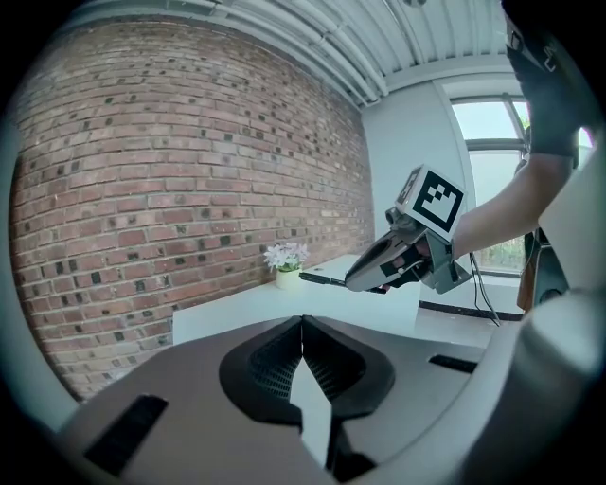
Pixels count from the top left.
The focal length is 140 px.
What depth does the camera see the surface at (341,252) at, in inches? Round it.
47
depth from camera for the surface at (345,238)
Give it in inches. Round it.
49
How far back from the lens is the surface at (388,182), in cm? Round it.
156
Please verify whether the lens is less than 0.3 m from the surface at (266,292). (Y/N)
N
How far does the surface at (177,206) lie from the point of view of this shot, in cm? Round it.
43
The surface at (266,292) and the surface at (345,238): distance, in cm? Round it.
87
